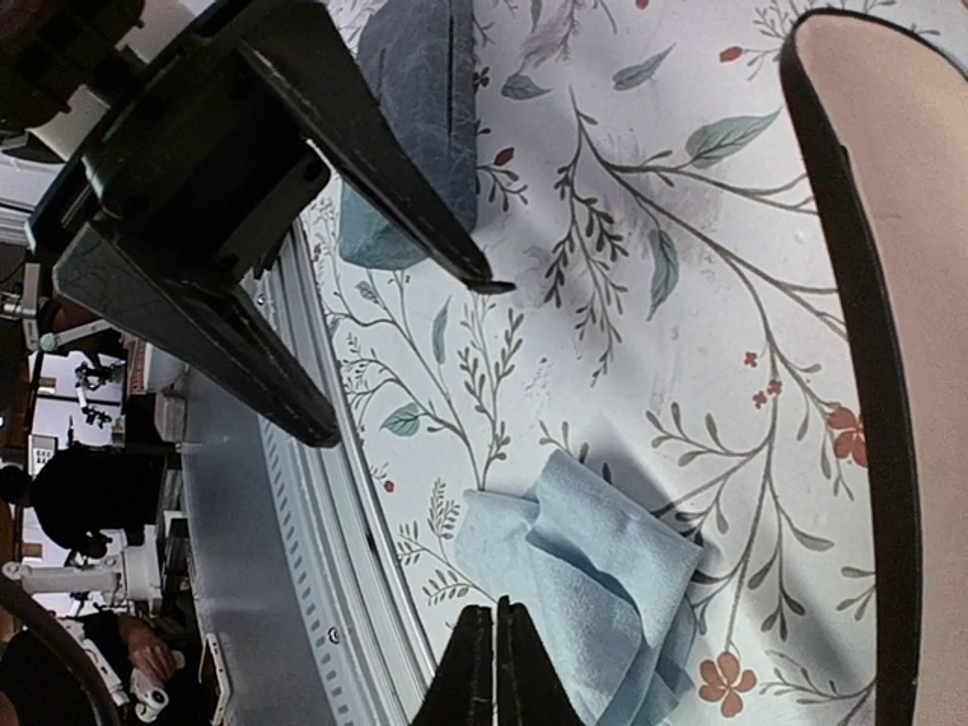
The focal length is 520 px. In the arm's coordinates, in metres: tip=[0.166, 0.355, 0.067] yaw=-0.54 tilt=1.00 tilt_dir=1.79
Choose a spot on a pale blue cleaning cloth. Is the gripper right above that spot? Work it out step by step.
Pale blue cleaning cloth: at (599, 573)
Spot straight below the gripper: (610, 586)
Error right in the picture ~ -0.005 m
Error up in the picture ~ 0.002 m
Picture right, in the arm's axes = (cos(yaw), sin(yaw)) = (cos(-0.54), sin(-0.54)) = (0.858, -0.514)
Picture up, in the arm's axes = (-sin(yaw), cos(yaw)) = (0.514, 0.858)
Move = error right * picture right + error up * picture up = -0.005 * (0.858, -0.514) + 0.002 * (0.514, 0.858) = (-0.003, 0.004) m
Target = tip + move = (0.166, 0.355) + (-0.003, 0.004) = (0.163, 0.359) m
Length of the move = sqrt((-0.003)**2 + 0.004**2) = 0.005 m
Lined up (within 0.02 m)? 0.005 < 0.02, so yes
